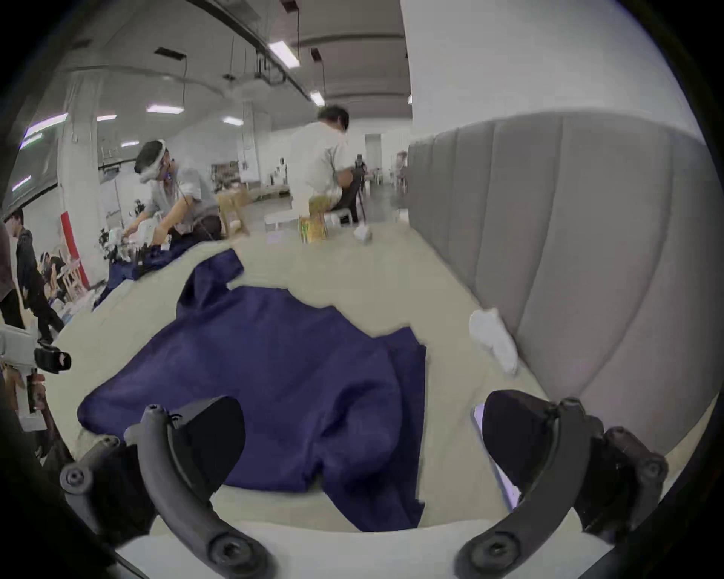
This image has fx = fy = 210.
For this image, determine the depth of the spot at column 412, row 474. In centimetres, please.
17.0
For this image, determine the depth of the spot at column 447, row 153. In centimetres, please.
46.1
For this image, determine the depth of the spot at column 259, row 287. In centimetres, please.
49.9
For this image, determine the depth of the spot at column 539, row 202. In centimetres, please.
21.6
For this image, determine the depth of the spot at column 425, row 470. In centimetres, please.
17.5
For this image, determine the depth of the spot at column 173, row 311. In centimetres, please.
43.6
